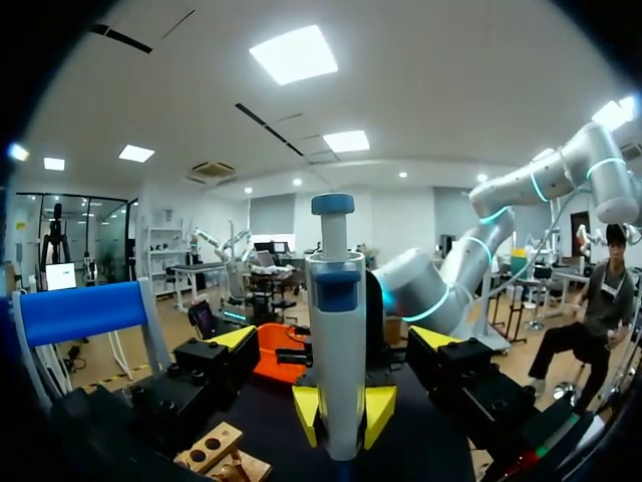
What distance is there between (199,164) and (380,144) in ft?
10.64

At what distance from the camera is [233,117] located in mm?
2009

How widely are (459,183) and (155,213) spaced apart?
6922 mm

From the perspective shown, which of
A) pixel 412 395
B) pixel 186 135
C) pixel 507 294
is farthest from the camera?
pixel 507 294

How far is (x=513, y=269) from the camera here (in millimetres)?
1800

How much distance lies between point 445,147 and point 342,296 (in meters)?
3.70

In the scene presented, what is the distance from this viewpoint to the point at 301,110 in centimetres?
207.5

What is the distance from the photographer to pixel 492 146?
235.6 cm

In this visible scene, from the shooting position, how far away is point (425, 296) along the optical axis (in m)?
0.32

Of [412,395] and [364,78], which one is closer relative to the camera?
[412,395]

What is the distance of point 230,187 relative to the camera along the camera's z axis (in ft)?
15.21

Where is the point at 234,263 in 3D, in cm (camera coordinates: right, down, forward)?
(-136.6, 16.9, 277.9)

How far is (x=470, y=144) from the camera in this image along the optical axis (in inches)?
98.37

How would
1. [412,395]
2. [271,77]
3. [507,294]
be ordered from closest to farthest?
[412,395], [271,77], [507,294]

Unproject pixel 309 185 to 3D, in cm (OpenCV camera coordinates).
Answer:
(-54.3, -163.4, 507.0)

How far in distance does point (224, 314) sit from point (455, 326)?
9.351 feet

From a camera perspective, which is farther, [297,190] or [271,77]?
[297,190]

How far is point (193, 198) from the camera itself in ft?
14.19

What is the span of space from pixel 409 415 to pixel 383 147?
351.0cm

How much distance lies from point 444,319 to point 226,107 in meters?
2.65

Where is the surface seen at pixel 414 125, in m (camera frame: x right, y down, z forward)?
(1.098, -1.670, 2.302)

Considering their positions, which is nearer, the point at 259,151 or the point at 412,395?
the point at 412,395

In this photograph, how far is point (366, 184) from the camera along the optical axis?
4.99m
